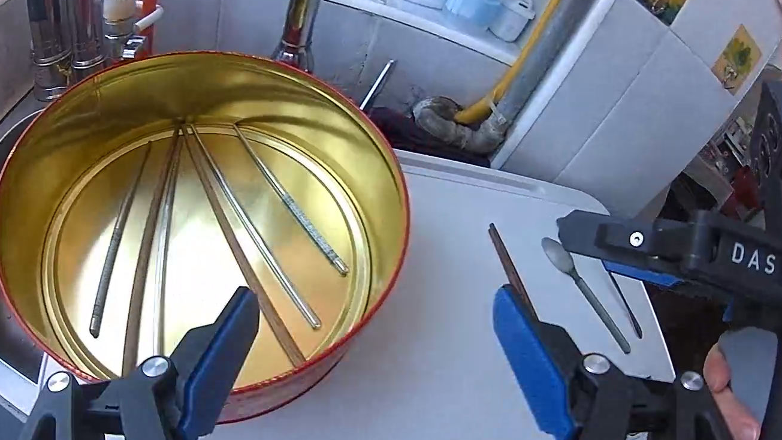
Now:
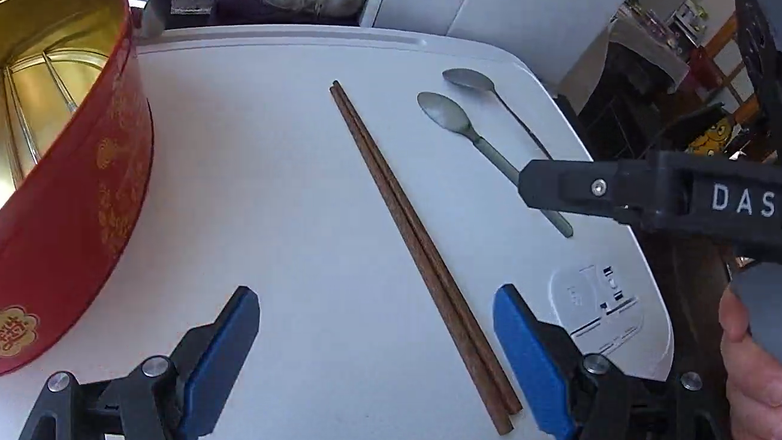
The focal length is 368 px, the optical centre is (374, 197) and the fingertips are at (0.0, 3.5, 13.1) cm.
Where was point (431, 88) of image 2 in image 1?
[551, 235]
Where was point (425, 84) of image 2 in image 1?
[546, 231]
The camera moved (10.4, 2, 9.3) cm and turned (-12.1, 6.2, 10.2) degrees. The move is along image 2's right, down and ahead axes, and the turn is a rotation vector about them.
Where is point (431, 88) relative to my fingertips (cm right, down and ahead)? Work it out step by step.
In image 1: (551, 235)
Lens distortion: too large to triangulate
Depth by eye ≈ 29.9 cm
Right of the camera ≈ 4.8 cm
Down from the camera ≈ -9.3 cm
Offset = (right, down, depth) − fingertips = (4.8, -9.3, 29.9) − (0.0, 3.5, 13.1) = (4.8, -12.8, 16.8) cm
Would the fingertips close on that exact spot? no
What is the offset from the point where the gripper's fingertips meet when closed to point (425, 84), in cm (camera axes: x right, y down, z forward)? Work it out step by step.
In image 1: (546, 231)
Lens distortion: too large to triangulate
Depth by eye ≈ 30.0 cm
Right of the camera ≈ 4.3 cm
Down from the camera ≈ -9.6 cm
Offset = (right, down, depth) − fingertips = (4.3, -9.6, 30.0) − (0.0, 3.5, 13.1) = (4.3, -13.1, 16.9) cm
Would the fingertips close on that exact spot? no
